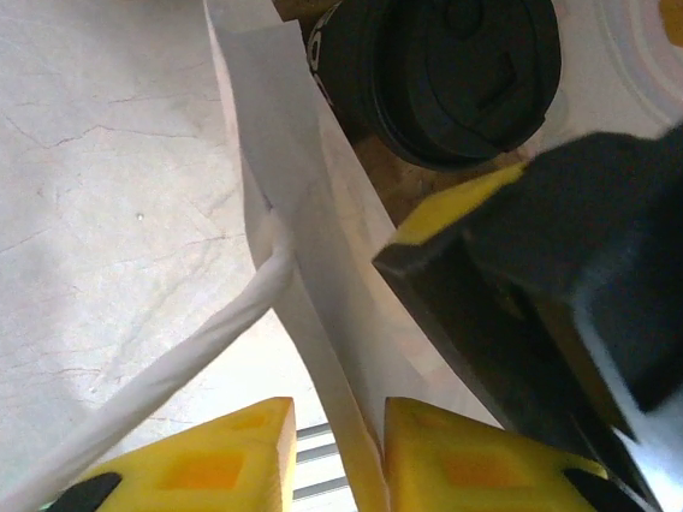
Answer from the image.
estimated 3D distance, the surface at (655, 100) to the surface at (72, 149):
31 centimetres.
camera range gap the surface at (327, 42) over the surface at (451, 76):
5 centimetres.
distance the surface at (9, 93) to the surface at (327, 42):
20 centimetres.
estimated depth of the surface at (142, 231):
30 centimetres.
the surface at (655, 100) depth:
18 centimetres.
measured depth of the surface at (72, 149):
29 centimetres.
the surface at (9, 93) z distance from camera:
28 centimetres.
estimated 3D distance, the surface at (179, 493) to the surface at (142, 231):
27 centimetres.
